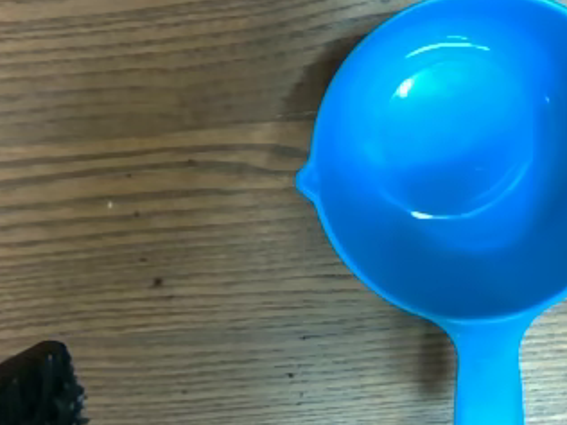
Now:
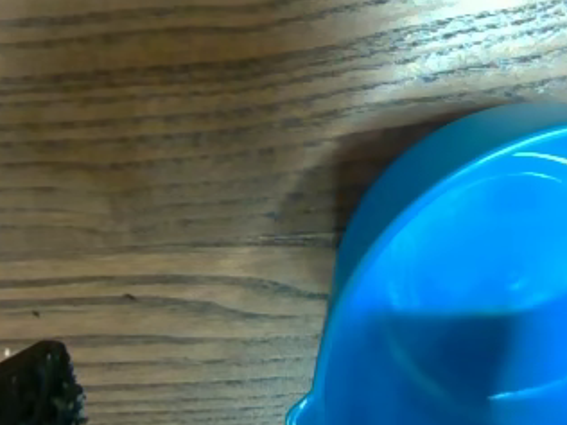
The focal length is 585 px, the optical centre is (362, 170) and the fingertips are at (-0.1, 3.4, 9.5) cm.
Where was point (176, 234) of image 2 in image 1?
[222, 115]
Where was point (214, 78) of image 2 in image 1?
[244, 6]
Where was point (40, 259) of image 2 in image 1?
[132, 136]
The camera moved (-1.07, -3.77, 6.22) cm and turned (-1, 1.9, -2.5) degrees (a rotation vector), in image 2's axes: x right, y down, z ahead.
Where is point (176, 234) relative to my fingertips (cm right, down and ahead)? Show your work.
Same point in image 1: (222, 115)
Lens distortion: small
Without the rotation = (222, 115) rotated by (1, -1.9, 2.5) degrees = (204, 98)
Shift in y = 98 - 234 = -136 px
Pixels from centre = 98 - 170 = -72 px
Depth = (focal length * move down - pixels from centre * move ahead) / shift = (585 * (-3.77) - (-72) * 6.22) / (-136) = (-2205.45 - (-447.84)) / (-136) = -1757.61 / (-136) = 12.9 cm
Right of the camera = (x - centre x) * depth / focal length = (176 - 362) * 12.9 / 585 = -4.1 cm
Down from the camera = (y - centre y) * depth / focal length = (234 - 170) * 12.9 / 585 = 1.4 cm
Offset = (right, down, depth) - fingertips = (-4.1, 1.4, 12.9) - (-0.1, 3.4, 9.5) = (-4.0, -2.0, 3.4) cm
Is that point where the fingertips would close? no
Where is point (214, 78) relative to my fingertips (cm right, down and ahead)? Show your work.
Same point in image 1: (244, 6)
Lens distortion: small
Without the rotation = (244, 6) rotated by (1, -1.9, 2.5) degrees = (231, -12)
Shift in y = -12 - 78 = -90 px
Pixels from centre = -12 - 170 = -182 px
Depth = (focal length * move down - pixels from centre * move ahead) / shift = (585 * (-3.77) - (-182) * 6.22) / (-90) = (-2205.45 - (-1132.04)) / (-90) = -1073.41 / (-90) = 11.9 cm
Right of the camera = (x - centre x) * depth / focal length = (214 - 362) * 11.9 / 585 = -3.0 cm
Down from the camera = (y - centre y) * depth / focal length = (78 - 170) * 11.9 / 585 = -1.9 cm
Offset = (right, down, depth) - fingertips = (-3.0, -1.9, 11.9) - (-0.1, 3.4, 9.5) = (-2.9, -5.3, 2.4) cm
Is that point where the fingertips would close? no
